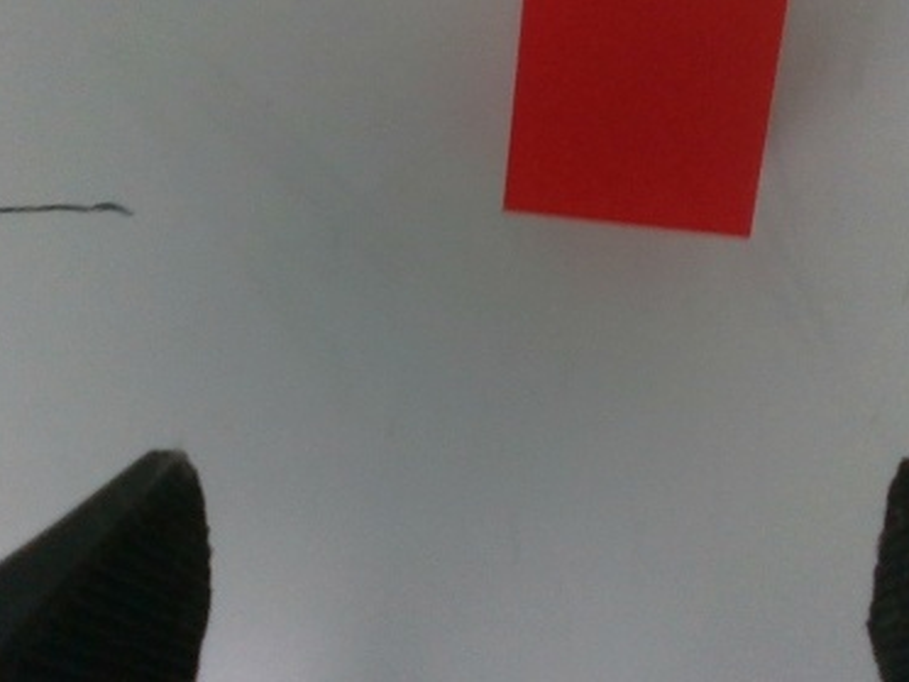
Only counting the approach direction, the red cube is forward of the fingertip plane by 0.101 meters.
Relative to the jaws, the side-to-side position of the red cube is 0.023 meters to the right.
